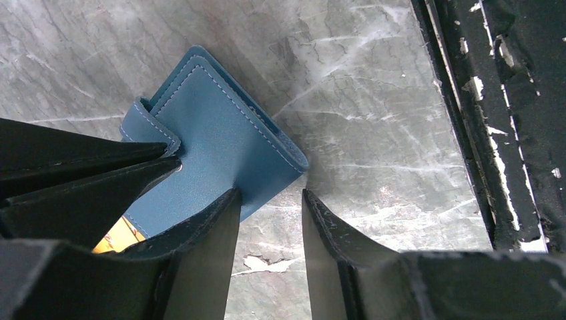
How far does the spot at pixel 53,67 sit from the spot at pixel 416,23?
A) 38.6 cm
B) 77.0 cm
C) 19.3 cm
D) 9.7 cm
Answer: C
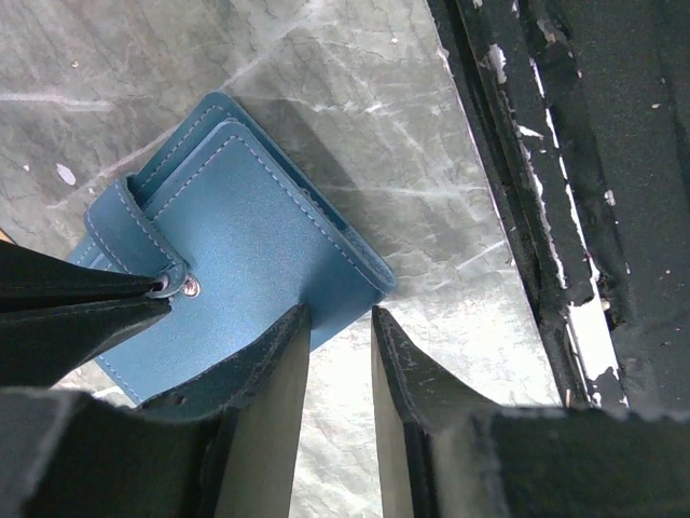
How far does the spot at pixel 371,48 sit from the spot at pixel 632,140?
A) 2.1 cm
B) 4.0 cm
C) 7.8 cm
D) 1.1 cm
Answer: C
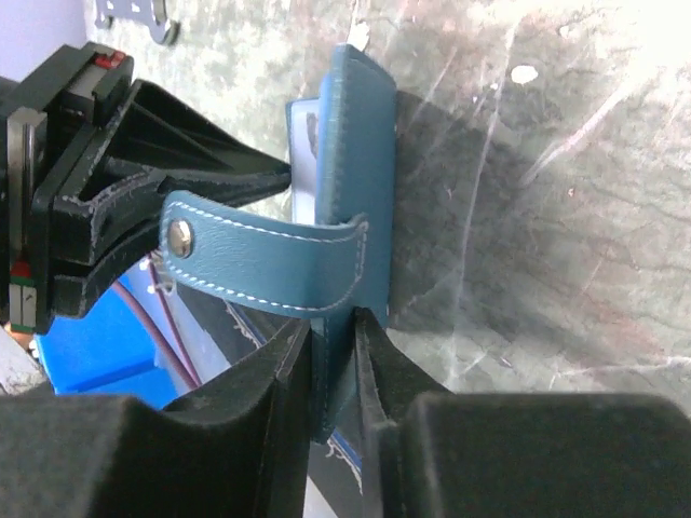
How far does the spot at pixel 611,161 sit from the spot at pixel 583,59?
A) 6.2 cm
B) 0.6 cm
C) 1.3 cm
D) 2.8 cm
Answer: D
